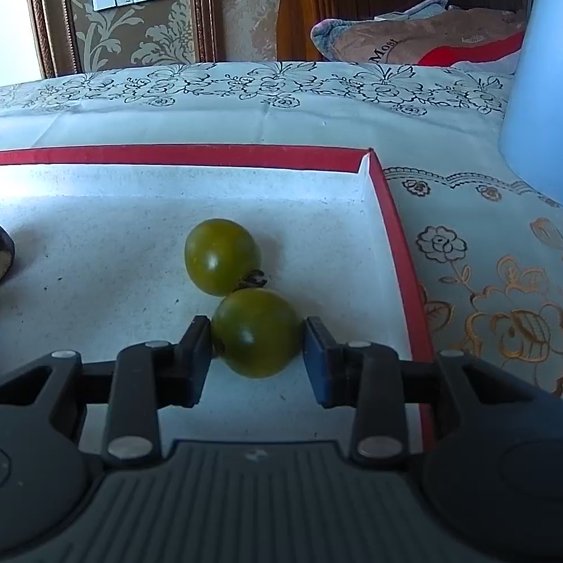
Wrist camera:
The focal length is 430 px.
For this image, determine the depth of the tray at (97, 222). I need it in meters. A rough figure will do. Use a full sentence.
From the lens, the tray at (97, 222) is about 0.24 m away.

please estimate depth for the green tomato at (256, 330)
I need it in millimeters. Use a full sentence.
The green tomato at (256, 330) is at a depth of 127 mm.

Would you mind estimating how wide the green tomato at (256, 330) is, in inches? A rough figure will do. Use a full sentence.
From the image, the width of the green tomato at (256, 330) is estimated at 1 in.

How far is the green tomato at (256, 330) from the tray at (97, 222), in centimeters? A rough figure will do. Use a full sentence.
The distance separating the green tomato at (256, 330) and the tray at (97, 222) is roughly 15 cm.

